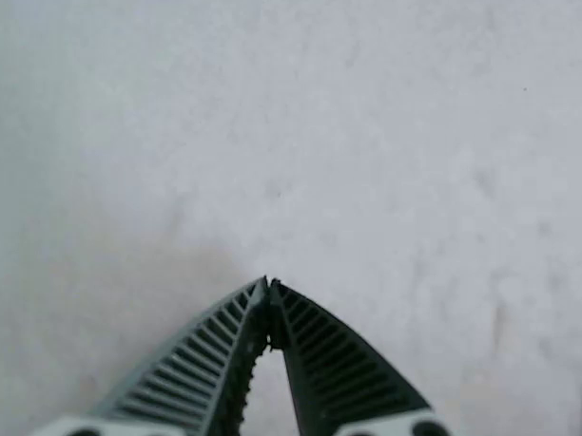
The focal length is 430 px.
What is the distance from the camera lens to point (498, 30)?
17.0 cm

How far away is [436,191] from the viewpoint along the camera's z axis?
0.153 m

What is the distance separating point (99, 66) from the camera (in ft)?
0.496

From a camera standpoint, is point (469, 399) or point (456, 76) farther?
point (456, 76)

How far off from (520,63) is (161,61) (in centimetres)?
13.7

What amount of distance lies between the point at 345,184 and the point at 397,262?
32mm

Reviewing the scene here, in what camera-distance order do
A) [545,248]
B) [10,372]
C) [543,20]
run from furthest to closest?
[543,20]
[545,248]
[10,372]

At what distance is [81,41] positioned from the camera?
15.2 centimetres

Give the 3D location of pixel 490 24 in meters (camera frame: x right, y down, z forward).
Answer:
(0.079, -0.077, 0.171)

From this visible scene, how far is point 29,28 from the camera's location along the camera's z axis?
5.97 inches

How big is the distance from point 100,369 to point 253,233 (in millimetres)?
62

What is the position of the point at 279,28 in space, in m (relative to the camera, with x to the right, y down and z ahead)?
(-0.004, -0.071, 0.161)

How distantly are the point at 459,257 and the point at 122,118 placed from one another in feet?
0.413

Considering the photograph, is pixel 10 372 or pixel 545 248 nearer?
pixel 10 372

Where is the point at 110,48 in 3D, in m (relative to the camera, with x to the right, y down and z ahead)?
(-0.064, -0.060, 0.153)

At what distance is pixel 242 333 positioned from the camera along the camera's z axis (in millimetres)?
101

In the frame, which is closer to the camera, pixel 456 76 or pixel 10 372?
pixel 10 372

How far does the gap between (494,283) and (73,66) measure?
164mm

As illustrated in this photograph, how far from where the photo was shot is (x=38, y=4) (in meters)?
0.154

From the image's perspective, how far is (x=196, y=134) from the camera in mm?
149

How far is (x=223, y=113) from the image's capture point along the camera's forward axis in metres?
0.152

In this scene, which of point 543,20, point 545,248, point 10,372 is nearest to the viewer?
point 10,372

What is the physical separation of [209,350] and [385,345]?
68mm
